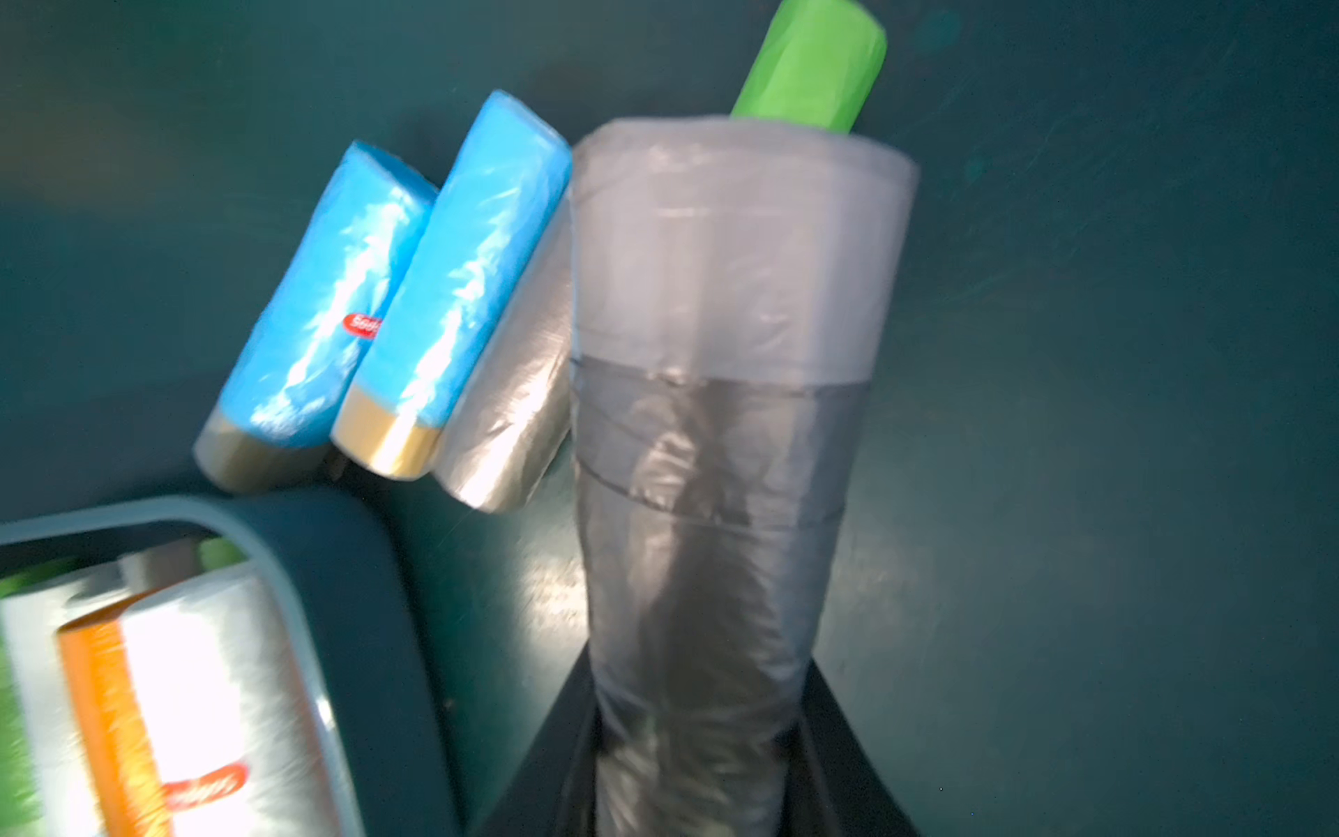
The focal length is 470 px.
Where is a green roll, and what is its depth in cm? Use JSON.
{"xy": [825, 47], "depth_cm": 16.0}
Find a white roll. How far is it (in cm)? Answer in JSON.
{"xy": [216, 678], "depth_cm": 16.5}
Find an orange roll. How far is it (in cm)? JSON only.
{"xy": [123, 768], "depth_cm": 17.8}
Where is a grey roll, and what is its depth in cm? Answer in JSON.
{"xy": [741, 224], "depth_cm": 5.6}
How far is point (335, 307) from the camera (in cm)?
20.0
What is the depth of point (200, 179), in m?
0.242
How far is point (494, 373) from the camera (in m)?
0.191
